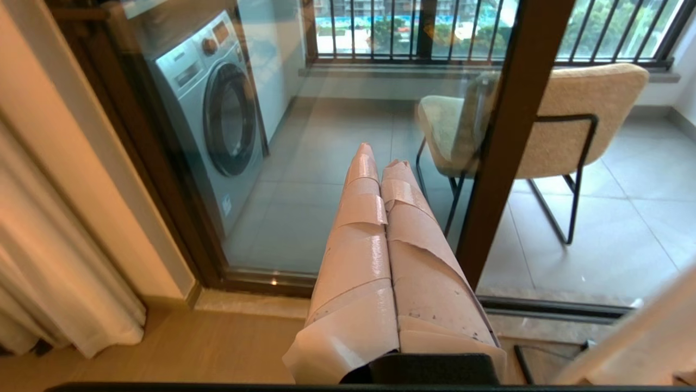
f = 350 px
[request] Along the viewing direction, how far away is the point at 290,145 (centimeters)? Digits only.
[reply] 91.4
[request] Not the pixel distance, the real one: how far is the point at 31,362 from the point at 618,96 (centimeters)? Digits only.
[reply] 210.9
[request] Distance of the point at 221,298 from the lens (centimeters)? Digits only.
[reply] 133.2
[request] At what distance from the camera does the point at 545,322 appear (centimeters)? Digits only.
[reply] 121.0
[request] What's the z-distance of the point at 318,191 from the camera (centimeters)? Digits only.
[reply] 101.1
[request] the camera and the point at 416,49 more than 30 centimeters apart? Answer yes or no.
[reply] Yes.
